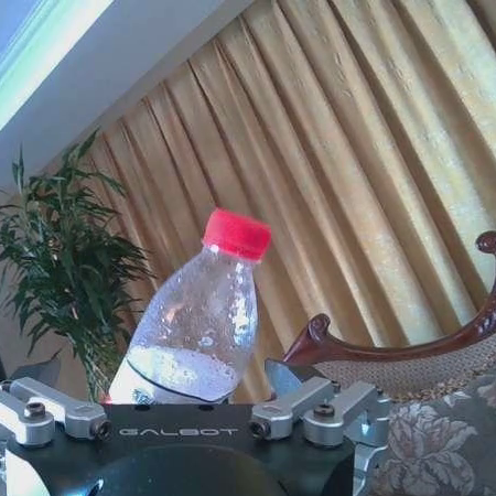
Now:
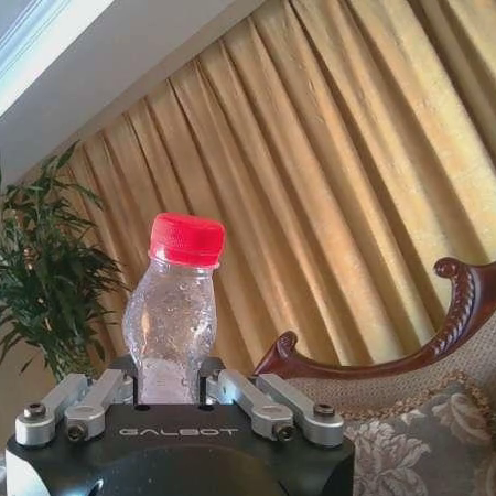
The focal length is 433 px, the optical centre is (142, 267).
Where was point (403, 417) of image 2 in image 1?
[446, 398]
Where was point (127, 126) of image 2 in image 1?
[146, 111]
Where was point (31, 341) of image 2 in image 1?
[59, 331]
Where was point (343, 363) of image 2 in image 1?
[378, 345]
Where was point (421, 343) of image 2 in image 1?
[462, 322]
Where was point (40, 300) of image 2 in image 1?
[66, 290]
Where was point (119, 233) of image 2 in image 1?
[142, 220]
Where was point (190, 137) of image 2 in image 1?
[211, 119]
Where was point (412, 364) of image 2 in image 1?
[453, 344]
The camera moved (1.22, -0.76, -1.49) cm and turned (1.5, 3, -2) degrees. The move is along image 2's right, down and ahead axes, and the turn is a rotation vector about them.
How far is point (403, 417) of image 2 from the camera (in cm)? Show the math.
Match in image 1: (446, 398)
Lens distortion: small
With the camera's turn undone = (446, 398) rotated by (-1.5, -3, 2) degrees = (411, 416)
Parallax in x = 411 − 403 = 8 px, too small to triangulate
Depth ≈ 118.5 cm
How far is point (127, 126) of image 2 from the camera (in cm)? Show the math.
Match in image 1: (146, 111)
Lens distortion: small
With the camera's turn undone = (146, 111) rotated by (-1.5, -3, 2) degrees = (129, 123)
Parallax in y = 123 − 126 = -3 px, too small to triangulate
Depth ≈ 259.8 cm
